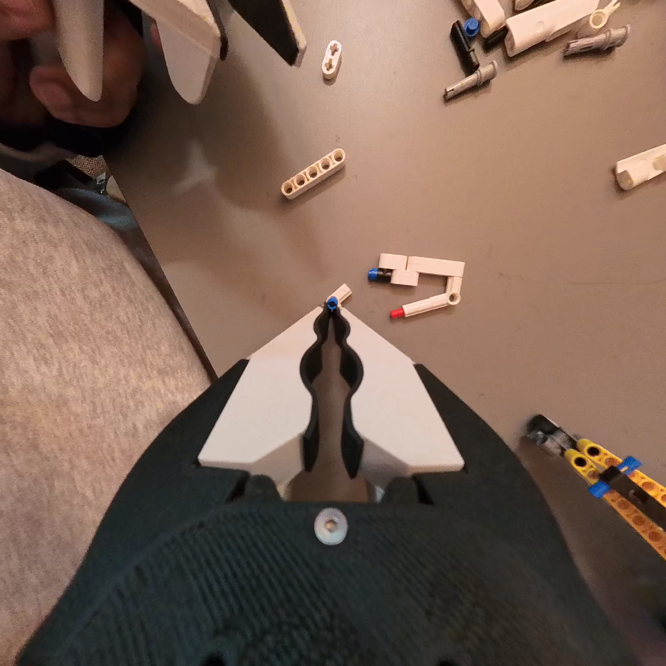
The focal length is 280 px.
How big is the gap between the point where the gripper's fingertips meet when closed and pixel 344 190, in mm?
68

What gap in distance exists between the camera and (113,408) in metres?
0.15

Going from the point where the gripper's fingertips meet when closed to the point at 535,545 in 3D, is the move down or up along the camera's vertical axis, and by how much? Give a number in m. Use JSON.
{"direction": "down", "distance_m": 0.053}

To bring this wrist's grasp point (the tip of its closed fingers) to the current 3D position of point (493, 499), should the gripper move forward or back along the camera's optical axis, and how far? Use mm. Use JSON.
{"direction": "back", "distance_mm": 95}

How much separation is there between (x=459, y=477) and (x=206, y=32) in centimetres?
11.7

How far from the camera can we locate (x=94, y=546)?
5.1cm

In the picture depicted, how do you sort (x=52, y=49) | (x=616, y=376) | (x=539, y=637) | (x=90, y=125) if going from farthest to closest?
(x=616, y=376) > (x=90, y=125) > (x=52, y=49) > (x=539, y=637)

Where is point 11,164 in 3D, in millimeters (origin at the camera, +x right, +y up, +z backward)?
(-191, 100, -166)

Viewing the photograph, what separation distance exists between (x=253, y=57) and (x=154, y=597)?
22.1cm

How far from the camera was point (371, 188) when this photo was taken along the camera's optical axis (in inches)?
6.26

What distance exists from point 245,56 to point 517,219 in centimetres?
17.5

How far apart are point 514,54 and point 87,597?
0.24 meters

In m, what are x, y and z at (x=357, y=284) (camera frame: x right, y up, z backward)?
(0.015, 0.029, -0.169)

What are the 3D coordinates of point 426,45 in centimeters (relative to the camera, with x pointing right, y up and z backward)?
(4.9, 14.9, -14.5)

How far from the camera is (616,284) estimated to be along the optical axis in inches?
6.11

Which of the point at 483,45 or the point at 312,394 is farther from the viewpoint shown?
the point at 483,45

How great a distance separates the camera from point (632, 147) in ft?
0.47

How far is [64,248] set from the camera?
0.15m

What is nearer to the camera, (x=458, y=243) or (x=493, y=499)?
(x=493, y=499)

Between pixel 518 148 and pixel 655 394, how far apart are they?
16.1 centimetres

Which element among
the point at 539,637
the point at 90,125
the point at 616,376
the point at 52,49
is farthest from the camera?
the point at 616,376

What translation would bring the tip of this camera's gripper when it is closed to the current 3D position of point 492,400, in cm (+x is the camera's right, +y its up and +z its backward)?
(9.9, -5.6, -2.0)

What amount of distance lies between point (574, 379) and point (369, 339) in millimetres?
144

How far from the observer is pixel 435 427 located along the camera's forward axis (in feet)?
0.24

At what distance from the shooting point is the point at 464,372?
0.17m

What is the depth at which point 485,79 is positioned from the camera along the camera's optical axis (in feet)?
0.47

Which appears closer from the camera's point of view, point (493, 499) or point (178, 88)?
point (493, 499)
